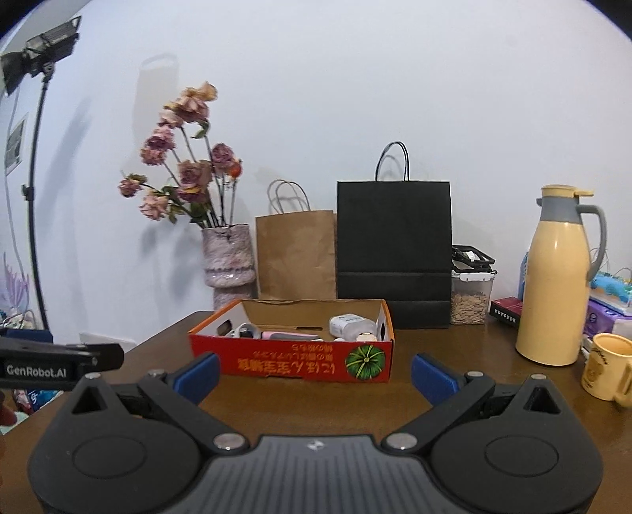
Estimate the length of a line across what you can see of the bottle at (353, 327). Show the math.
Actual size ≈ 9.4 cm
Edges: (329, 327), (376, 327)
Size in the image = 376 − 329 = 47 px
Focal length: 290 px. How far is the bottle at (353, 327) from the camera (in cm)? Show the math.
Distance from the camera = focal length × actual size ÷ size in the image = 290 × 9.4 ÷ 47 = 58.0 cm
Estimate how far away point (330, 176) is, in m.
0.709
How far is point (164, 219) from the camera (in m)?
0.822
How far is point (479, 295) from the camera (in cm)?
60.2
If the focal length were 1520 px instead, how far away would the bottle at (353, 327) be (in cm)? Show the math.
Distance from the camera = focal length × actual size ÷ size in the image = 1520 × 9.4 ÷ 47 = 304.0 cm
